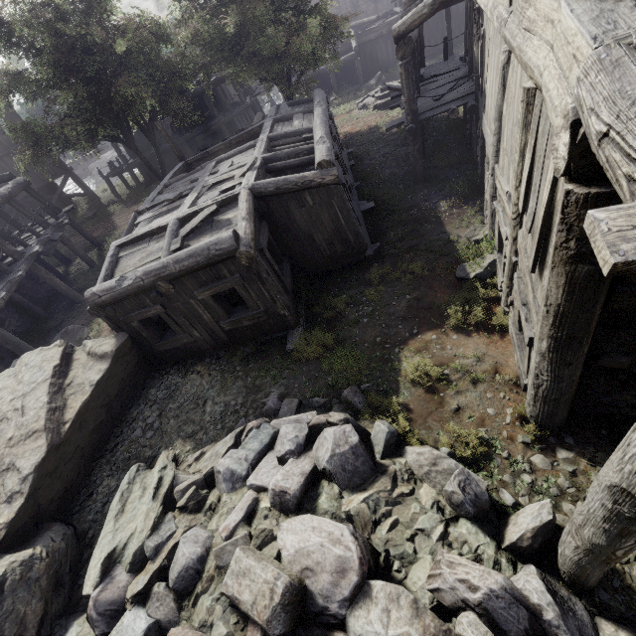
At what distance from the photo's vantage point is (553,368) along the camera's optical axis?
411cm

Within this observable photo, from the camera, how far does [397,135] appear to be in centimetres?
1720

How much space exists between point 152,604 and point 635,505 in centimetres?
570

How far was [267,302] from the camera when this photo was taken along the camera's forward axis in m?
8.17

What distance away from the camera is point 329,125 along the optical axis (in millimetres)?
11414

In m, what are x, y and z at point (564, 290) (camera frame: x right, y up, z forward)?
(2.60, 0.29, 3.34)

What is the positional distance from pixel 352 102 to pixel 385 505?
1158 inches

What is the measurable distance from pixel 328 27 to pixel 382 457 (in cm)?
1742

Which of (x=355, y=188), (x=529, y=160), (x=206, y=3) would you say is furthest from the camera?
(x=206, y=3)

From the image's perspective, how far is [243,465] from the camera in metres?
5.63

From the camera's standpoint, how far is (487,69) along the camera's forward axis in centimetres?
812

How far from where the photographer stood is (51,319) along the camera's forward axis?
48.4 feet

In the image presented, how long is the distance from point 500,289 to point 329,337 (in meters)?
4.02

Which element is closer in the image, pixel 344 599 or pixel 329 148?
pixel 344 599

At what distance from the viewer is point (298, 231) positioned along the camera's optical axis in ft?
30.7

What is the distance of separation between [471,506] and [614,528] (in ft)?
6.30

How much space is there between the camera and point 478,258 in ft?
26.2

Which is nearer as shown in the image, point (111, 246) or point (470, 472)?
point (470, 472)

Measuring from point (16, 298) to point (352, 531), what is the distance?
714 inches

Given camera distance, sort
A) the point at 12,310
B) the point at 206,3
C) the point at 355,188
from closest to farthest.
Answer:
the point at 355,188
the point at 12,310
the point at 206,3

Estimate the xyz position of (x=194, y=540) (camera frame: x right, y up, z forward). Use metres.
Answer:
(-1.90, -3.40, 4.87)

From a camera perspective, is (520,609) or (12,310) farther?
(12,310)

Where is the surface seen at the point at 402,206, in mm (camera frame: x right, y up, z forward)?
(3108, 4090, 11633)
